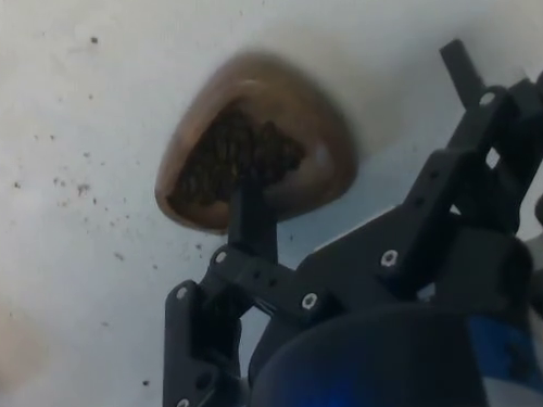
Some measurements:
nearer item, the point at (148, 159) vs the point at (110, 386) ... The point at (148, 159)
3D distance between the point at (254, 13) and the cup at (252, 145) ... 6 cm
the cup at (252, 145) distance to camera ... 30 cm
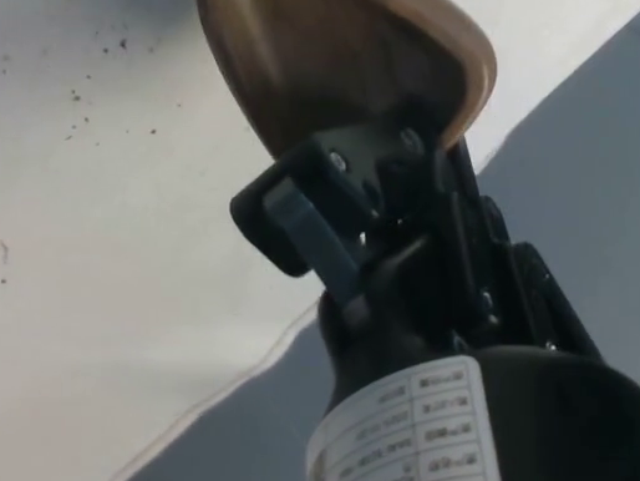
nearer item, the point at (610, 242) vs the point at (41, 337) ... The point at (41, 337)
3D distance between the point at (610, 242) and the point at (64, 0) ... 85 cm
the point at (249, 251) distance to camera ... 45 cm
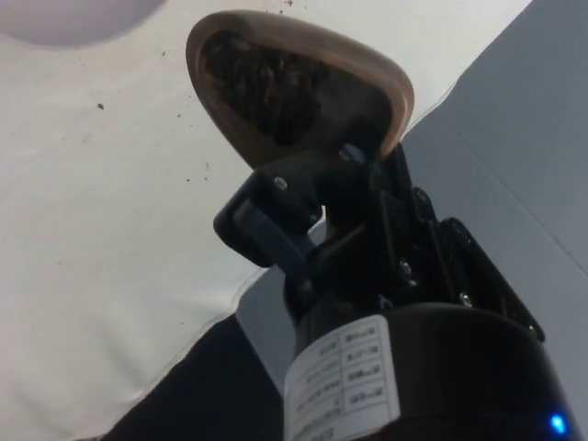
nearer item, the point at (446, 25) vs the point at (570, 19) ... The point at (446, 25)
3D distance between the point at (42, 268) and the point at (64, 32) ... 30 cm
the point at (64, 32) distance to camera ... 27 cm
